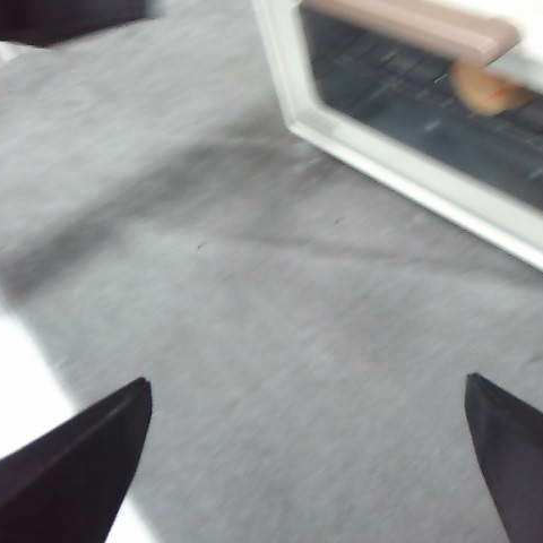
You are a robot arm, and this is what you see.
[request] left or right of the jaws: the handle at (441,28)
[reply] right
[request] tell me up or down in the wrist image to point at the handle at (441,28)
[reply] up
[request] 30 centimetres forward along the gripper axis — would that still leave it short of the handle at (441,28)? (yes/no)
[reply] no
